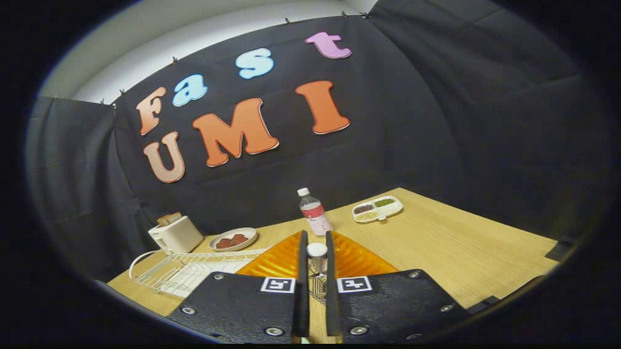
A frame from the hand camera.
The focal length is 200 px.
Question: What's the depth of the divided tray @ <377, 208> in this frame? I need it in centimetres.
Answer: Roughly 63.1 cm.

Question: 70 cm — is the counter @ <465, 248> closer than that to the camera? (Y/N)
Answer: Y

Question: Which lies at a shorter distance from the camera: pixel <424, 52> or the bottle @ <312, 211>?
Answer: I'd say the bottle @ <312, 211>.

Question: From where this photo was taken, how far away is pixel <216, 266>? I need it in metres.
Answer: Around 0.477 m.

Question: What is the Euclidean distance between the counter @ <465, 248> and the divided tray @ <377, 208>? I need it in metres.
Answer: Best guess: 0.362 m.

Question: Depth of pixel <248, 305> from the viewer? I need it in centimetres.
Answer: That's 5.7 cm.

